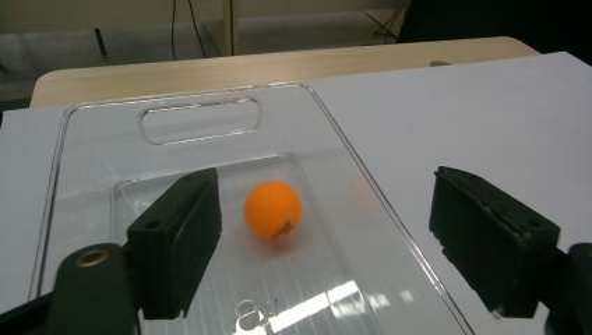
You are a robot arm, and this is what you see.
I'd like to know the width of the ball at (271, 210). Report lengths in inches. About 1.6 inches, judging by the image.
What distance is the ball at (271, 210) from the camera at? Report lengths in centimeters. Approximately 20.4 centimeters.
